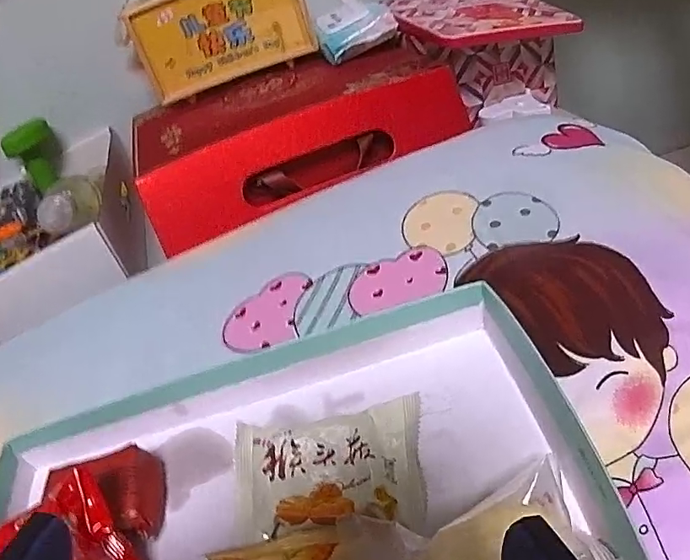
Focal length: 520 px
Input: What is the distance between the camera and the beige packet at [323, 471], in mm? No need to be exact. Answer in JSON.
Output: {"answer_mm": 203}
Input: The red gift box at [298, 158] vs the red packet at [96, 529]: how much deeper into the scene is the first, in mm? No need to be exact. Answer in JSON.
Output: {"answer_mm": 302}
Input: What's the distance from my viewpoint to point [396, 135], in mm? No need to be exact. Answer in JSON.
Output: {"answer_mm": 496}
